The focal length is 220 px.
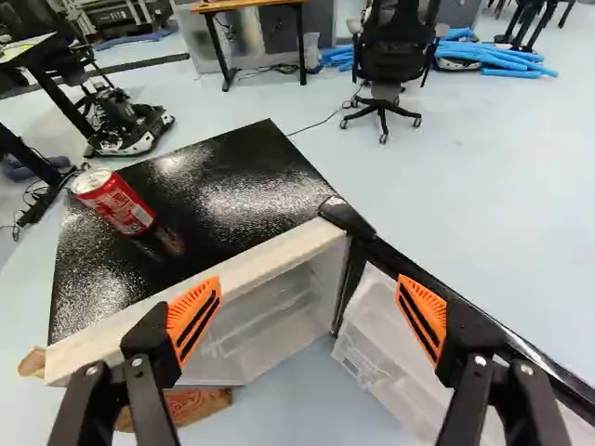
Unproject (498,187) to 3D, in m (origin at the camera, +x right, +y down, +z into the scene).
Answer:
(1.283, -0.302, 1.465)

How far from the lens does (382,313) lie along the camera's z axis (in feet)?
1.23

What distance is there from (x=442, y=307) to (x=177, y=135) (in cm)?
245.0

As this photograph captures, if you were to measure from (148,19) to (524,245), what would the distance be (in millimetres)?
5933

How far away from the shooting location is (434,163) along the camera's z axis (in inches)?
64.12

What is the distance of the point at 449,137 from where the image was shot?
1793 millimetres

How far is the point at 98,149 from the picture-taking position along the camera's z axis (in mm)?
1781

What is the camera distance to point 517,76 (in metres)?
2.33

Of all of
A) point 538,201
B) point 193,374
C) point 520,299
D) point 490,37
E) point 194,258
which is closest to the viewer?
point 194,258

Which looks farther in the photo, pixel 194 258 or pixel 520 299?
pixel 520 299

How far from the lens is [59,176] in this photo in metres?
1.64

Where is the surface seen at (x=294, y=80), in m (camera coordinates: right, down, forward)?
(-0.139, -1.750, 2.539)

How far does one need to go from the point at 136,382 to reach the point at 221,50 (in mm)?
3127

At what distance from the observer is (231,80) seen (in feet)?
8.58

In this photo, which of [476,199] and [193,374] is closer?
[193,374]

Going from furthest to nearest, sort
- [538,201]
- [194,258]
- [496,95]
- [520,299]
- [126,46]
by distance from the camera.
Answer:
[126,46], [496,95], [538,201], [520,299], [194,258]

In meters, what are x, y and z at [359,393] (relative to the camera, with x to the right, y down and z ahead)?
(0.209, 0.635, 0.869)

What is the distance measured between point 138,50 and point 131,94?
1653 millimetres

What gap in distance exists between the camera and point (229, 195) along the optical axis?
41.6 centimetres

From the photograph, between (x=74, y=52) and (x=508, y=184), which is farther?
(x=74, y=52)

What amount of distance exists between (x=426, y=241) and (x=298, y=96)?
197.0 centimetres

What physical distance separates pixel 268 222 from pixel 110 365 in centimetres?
27.8

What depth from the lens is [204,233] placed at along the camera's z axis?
1.207ft
